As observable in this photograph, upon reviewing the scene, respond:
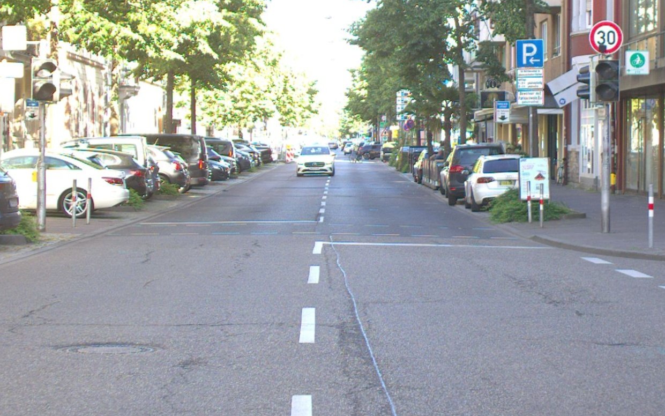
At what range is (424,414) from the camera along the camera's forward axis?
1040 cm

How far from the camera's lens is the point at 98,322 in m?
15.3

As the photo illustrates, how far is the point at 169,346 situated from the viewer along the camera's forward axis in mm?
13675

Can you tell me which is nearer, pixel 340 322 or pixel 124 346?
pixel 124 346

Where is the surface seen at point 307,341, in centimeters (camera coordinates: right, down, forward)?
(-19, 100, 1393)

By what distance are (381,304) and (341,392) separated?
586 cm

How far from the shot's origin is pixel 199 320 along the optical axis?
1545 cm

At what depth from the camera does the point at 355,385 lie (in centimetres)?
1146

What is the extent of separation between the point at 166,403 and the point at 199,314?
17.5 ft

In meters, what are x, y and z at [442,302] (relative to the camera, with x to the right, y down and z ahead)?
(1.04, 0.88, 17.40)

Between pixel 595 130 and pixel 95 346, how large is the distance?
49771 mm

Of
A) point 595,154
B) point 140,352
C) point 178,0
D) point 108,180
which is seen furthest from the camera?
point 595,154

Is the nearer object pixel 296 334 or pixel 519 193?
pixel 296 334

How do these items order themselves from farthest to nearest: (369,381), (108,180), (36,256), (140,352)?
(108,180)
(36,256)
(140,352)
(369,381)

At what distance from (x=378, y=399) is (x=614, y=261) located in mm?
13727

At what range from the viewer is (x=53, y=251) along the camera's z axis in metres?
25.8

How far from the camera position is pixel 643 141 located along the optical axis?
53.4 m

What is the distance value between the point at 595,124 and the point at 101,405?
173 ft

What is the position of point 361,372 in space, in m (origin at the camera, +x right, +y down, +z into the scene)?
(0.19, 1.08, 12.17)

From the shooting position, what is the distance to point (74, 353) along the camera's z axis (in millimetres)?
13013

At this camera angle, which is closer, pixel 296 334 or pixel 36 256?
pixel 296 334

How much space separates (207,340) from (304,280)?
6097 mm

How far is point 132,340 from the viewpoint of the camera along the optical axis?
45.7 ft
